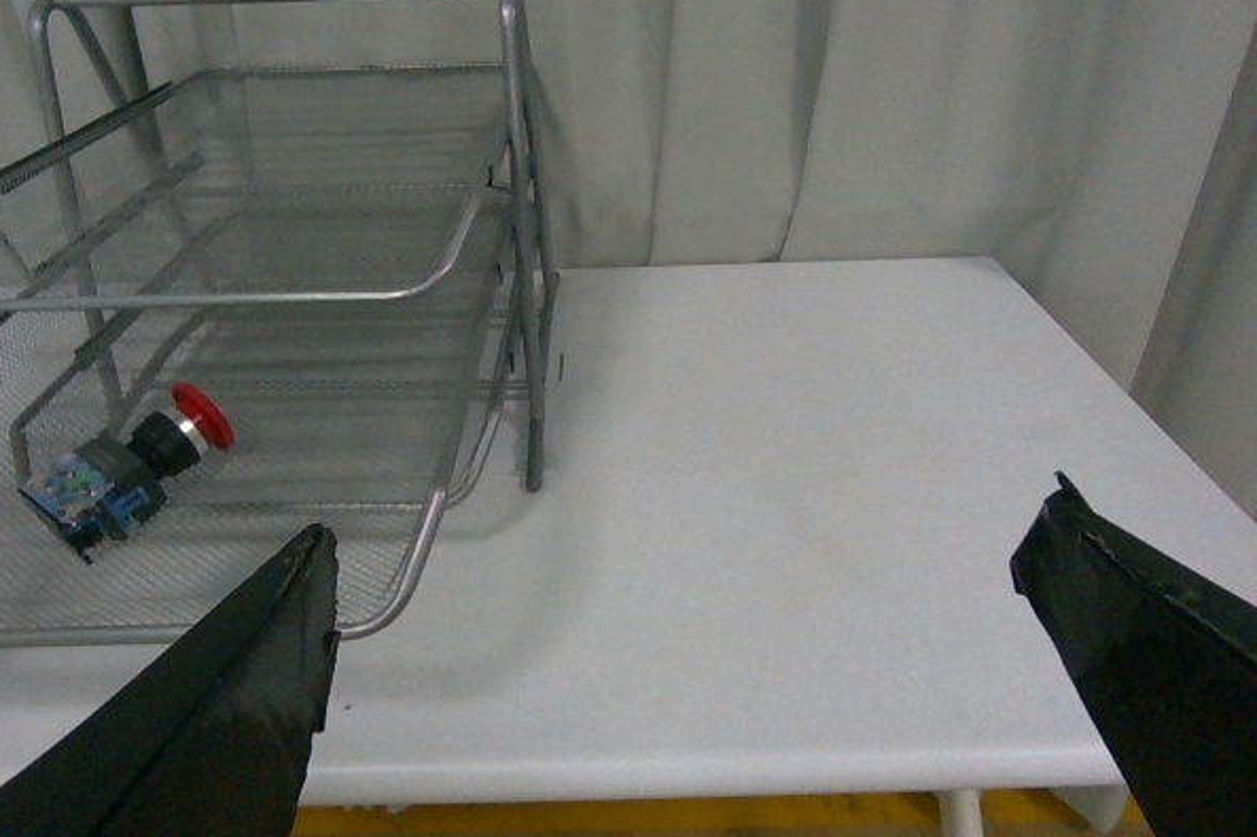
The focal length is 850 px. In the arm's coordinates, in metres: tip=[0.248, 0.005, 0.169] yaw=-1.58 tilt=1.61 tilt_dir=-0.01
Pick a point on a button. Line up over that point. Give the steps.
Button: pixel (130, 458)
Where the gripper would land: below the picture
Gap right in the picture ≈ -0.198 m
Gap up in the picture ≈ 0.202 m
Picture right, in the arm's axes = (cos(yaw), sin(yaw)) = (cos(-1.58), sin(-1.58)) = (-0.009, -1.000)
Picture up, in the arm's axes = (-sin(yaw), cos(yaw)) = (1.000, -0.009)
Move = gap right · picture right + gap up · picture up = -0.198 · (-0.009, -1.000) + 0.202 · (1.000, -0.009) = (0.204, 0.196) m
Target = tip + move = (0.248, 0.005) + (0.204, 0.196) = (0.452, 0.201) m
Length of the move = √(0.204² + 0.196²) = 0.283 m
Lined up before the move (within 0.02 m)? 0.283 ≥ 0.02, so no
